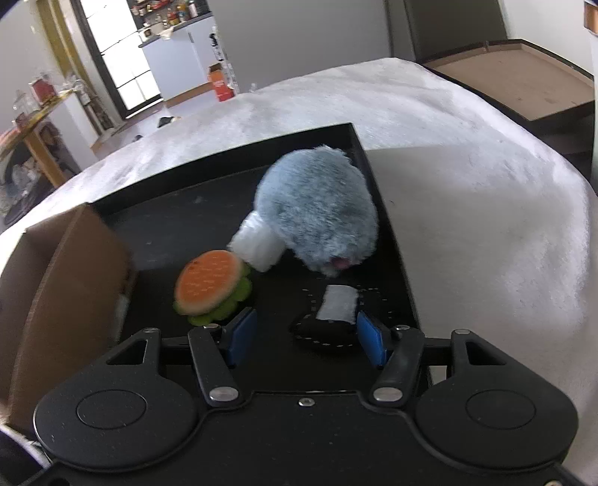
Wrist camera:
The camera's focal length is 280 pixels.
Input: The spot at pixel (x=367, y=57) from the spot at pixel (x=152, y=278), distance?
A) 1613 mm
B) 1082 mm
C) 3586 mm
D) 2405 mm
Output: A
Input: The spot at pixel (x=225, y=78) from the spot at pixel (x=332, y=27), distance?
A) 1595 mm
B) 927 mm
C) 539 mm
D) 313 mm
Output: B
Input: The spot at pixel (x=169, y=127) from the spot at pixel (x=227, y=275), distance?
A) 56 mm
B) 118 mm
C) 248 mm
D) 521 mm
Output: D
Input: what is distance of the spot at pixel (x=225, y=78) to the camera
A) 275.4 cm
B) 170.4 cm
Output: B
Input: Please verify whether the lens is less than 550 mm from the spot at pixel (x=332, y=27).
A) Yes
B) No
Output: B
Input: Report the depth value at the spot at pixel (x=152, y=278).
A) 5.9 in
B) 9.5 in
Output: B
